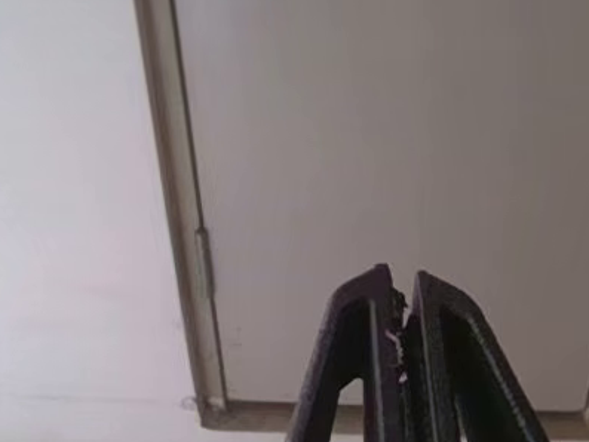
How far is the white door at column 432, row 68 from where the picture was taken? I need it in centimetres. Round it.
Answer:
104
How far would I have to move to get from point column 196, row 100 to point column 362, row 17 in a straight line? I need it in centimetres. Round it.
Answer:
20
